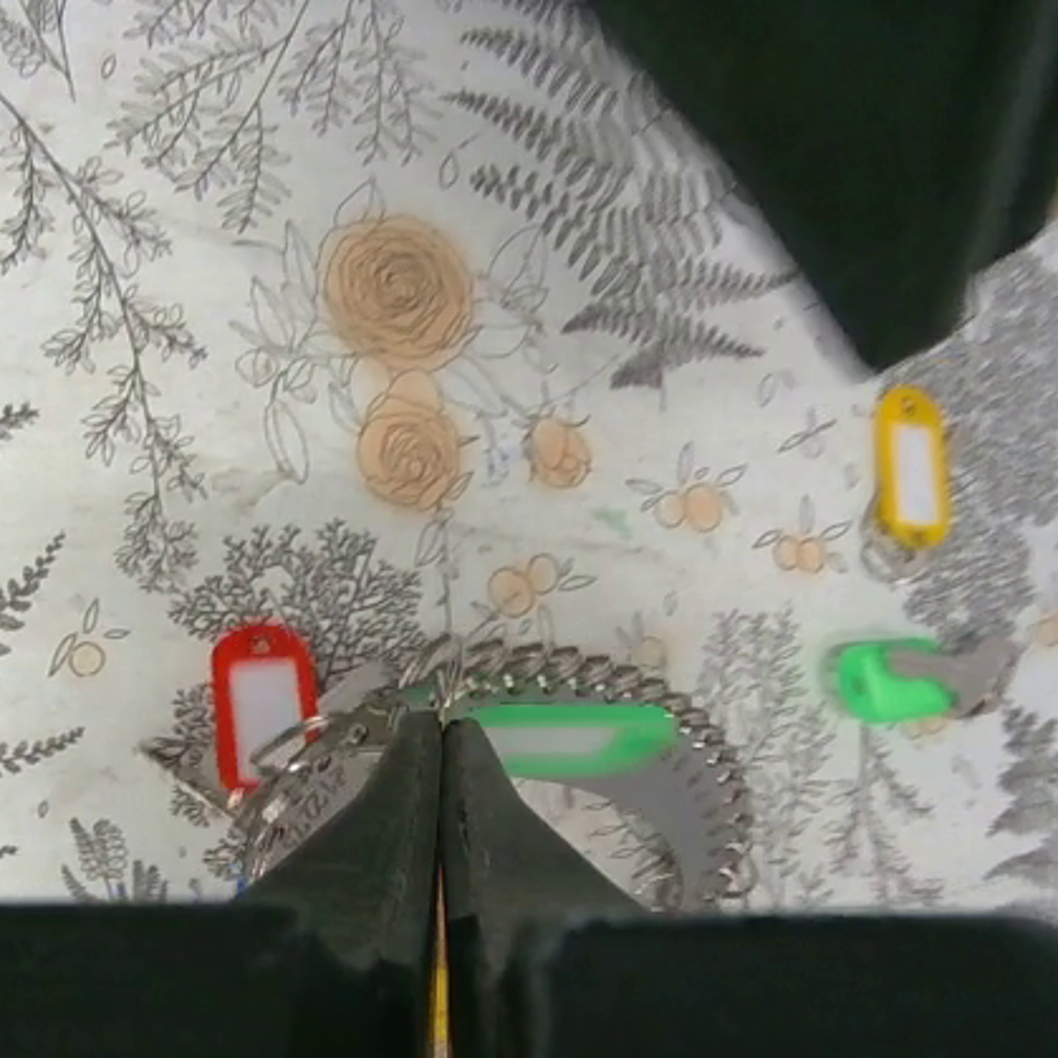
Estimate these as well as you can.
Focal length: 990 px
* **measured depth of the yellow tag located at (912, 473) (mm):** 282
